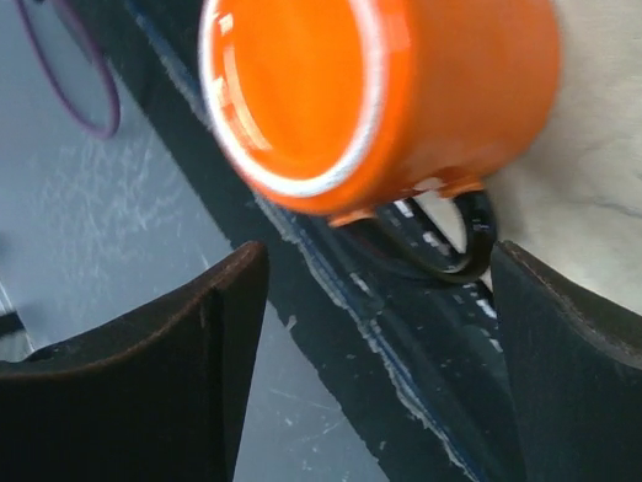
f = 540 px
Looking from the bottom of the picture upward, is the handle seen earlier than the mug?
yes
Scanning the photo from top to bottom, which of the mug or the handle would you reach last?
the handle
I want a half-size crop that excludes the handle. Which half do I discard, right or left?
right
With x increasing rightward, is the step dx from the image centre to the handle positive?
yes
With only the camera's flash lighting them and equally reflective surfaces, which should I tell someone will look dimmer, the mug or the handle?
the handle
